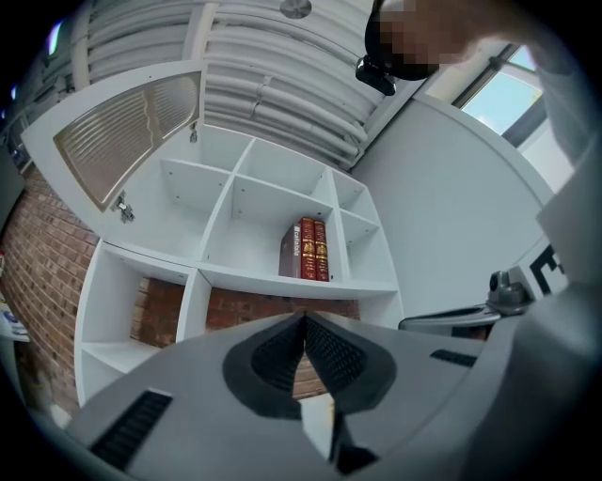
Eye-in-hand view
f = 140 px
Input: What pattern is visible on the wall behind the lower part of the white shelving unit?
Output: A brick pattern
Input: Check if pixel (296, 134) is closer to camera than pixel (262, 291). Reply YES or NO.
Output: NO
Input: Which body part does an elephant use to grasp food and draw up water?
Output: An elephant uses its trunk to grasp food and draw up water.
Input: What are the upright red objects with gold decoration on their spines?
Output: Books
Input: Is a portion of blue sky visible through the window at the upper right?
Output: Yes, it is.
